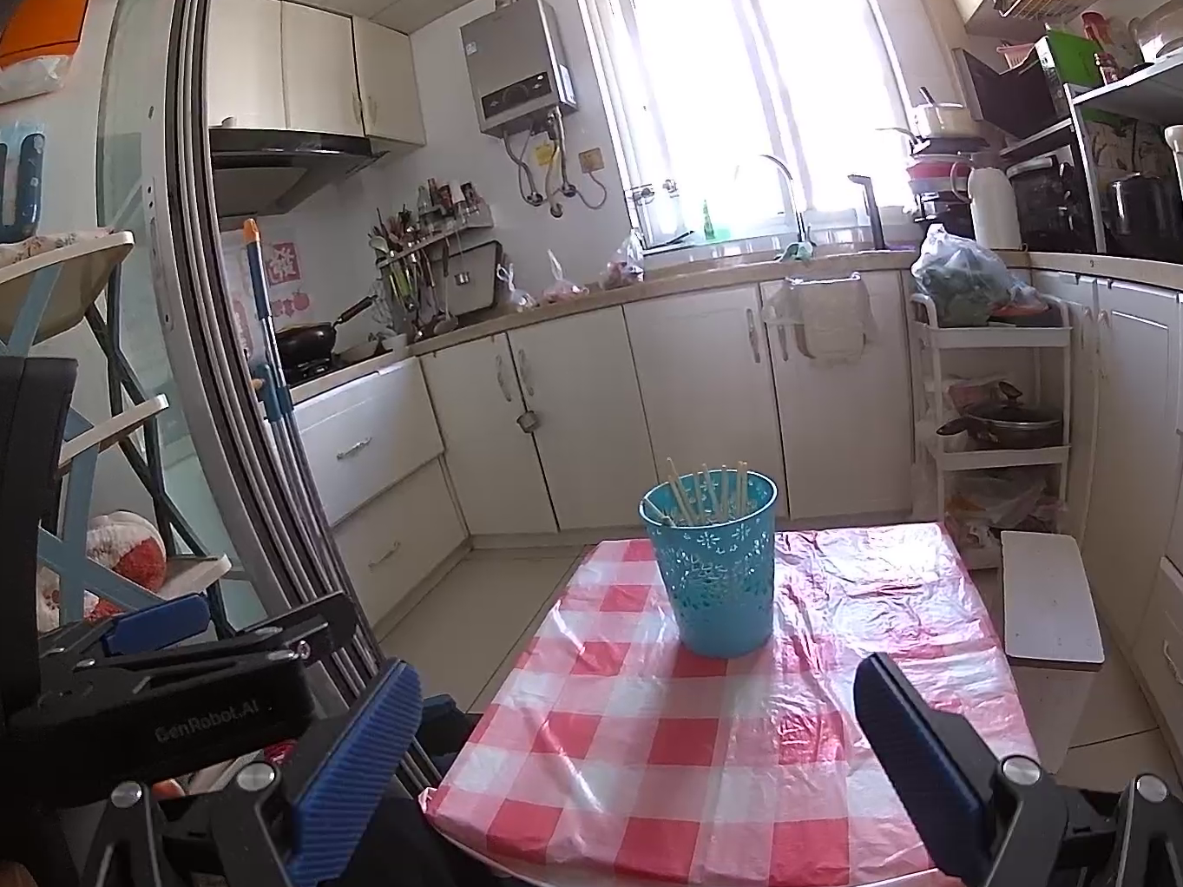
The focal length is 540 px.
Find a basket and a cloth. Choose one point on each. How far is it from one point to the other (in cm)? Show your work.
Basket: at (718, 569), depth ≈ 47.4 cm
Cloth: at (631, 769), depth ≈ 41.5 cm
Gap in the image plane ≈ 18.2 cm
Depth gap = 47.4 − 41.5 = 5.9 cm
Total distance = √(gap in the image plane² + depth gap²) = √(18.2² + 5.9²) = 19.1 cm
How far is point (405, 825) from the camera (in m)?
0.366
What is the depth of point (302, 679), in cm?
10.1
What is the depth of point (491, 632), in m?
1.423
